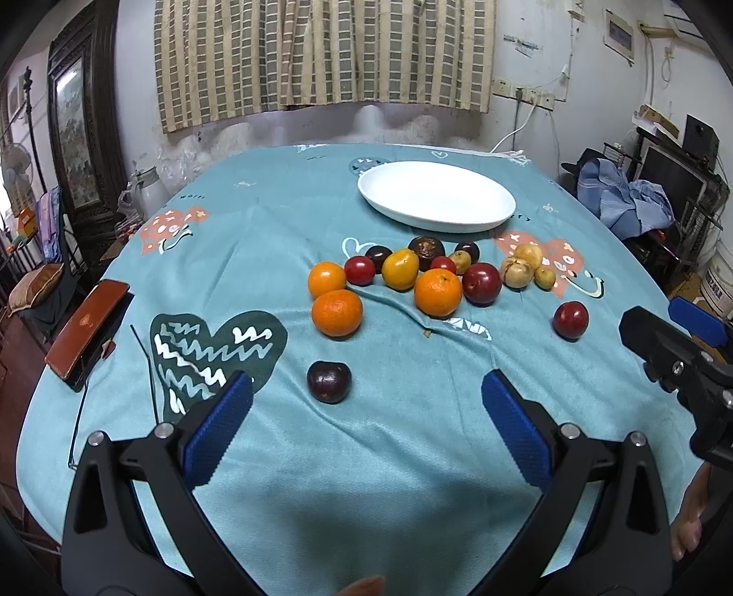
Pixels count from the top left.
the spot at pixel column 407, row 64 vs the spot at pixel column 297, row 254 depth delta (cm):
48
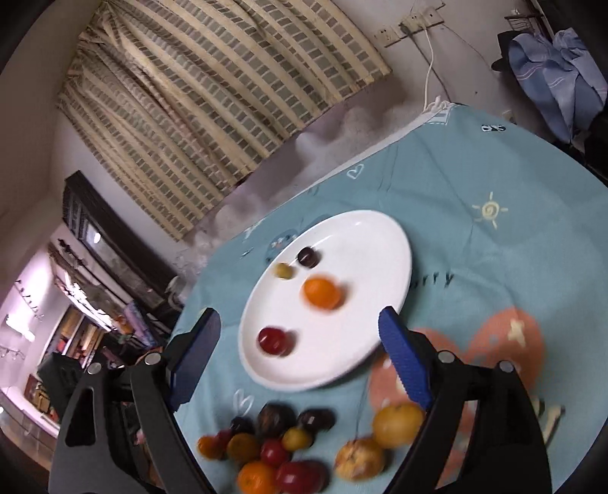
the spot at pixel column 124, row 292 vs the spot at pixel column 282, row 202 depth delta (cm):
47
